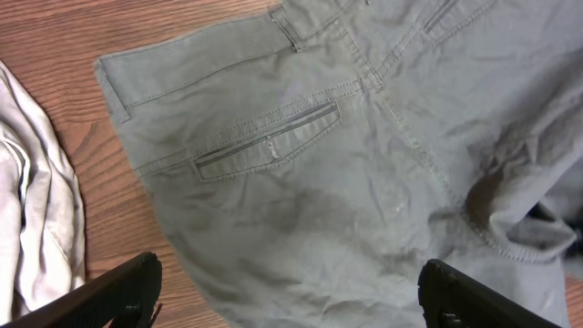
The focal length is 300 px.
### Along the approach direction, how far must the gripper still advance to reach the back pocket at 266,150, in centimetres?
about 18.2 centimetres

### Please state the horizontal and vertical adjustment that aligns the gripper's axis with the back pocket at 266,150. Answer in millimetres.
24 millimetres left and 37 millimetres down

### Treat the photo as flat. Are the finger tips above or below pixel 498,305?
above

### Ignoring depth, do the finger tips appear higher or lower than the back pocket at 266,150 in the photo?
lower

